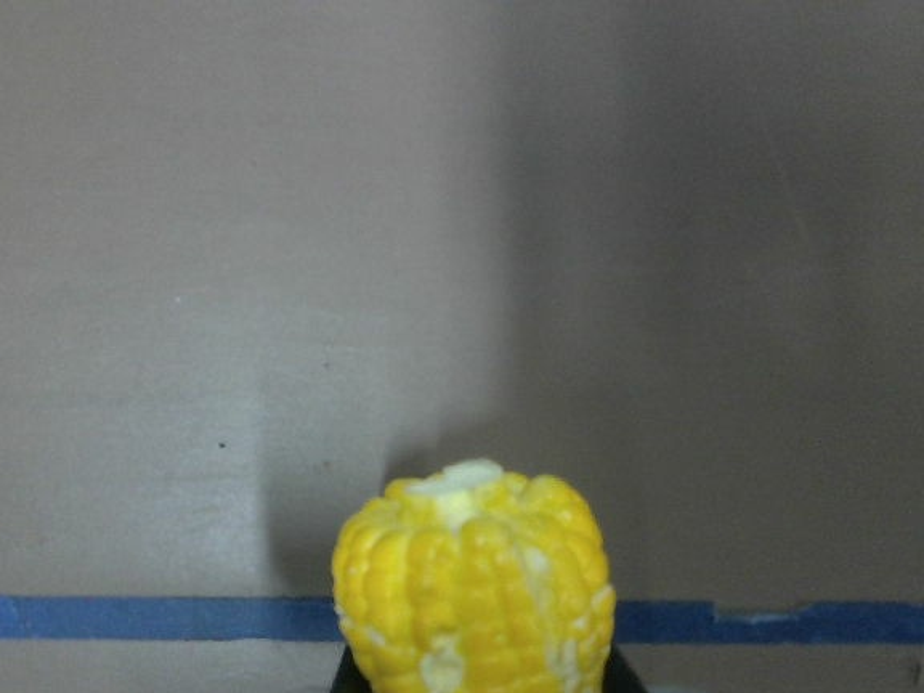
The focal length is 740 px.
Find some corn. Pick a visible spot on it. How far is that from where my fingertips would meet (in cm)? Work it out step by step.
Where the fingertips would meet: pixel (472, 654), depth ≈ 16.0 cm
Corn: pixel (472, 592), depth ≈ 11.3 cm
Forward = object depth − fingertip depth = 11.3 − 16.0 = -4.7 cm
Right of the fingertips ≈ -0.4 cm
Down from the fingertips ≈ -2.6 cm
Total distance = √(forward² + right² + down²) = √((-4.7)² + (-0.4)² + (-2.6)²) = 5.4 cm
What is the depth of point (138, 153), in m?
0.160
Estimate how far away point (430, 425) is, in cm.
16.5
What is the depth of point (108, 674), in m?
0.170
